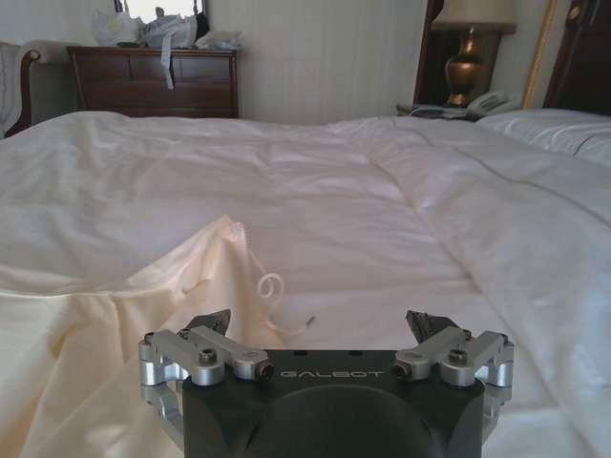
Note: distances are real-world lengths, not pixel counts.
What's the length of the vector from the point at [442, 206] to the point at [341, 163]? Looks like 38.8 cm.
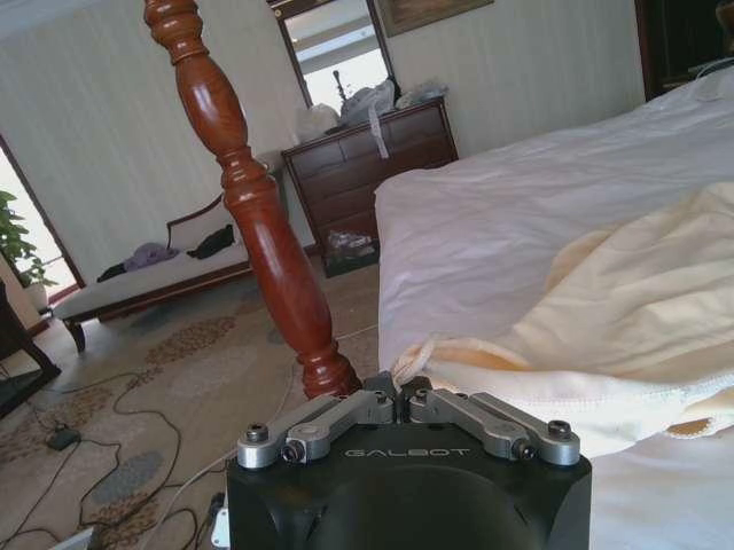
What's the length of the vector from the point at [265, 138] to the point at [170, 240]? Looks like 116.4 cm.
